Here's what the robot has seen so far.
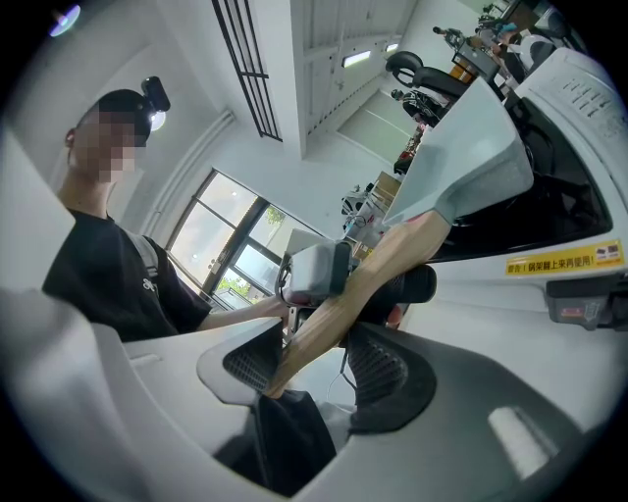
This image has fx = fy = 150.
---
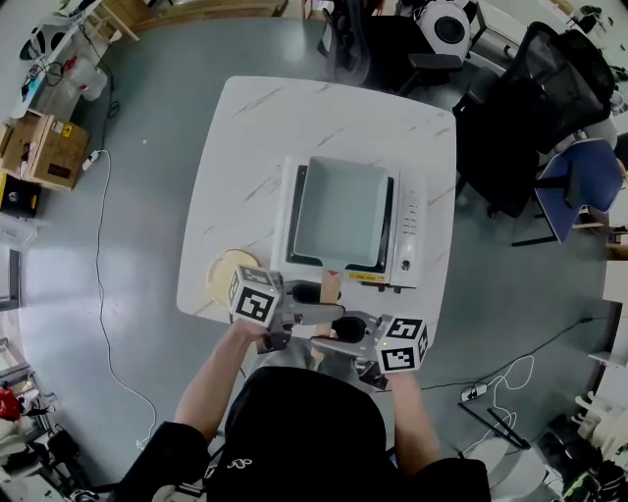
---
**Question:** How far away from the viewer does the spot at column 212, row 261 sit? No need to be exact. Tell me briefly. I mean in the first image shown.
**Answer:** Looks like 289 cm.

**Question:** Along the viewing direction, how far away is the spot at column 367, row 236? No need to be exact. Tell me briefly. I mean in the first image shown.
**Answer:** 225 cm.

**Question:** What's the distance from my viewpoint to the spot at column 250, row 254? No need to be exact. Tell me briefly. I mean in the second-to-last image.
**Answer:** It's roughly 307 cm from the lens.

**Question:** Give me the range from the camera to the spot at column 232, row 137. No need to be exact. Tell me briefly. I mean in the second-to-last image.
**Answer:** About 296 cm from the camera.

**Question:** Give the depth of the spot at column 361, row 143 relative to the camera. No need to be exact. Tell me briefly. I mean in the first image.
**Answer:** Somewhere near 299 cm.

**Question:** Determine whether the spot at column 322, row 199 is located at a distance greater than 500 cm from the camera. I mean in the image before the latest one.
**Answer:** no

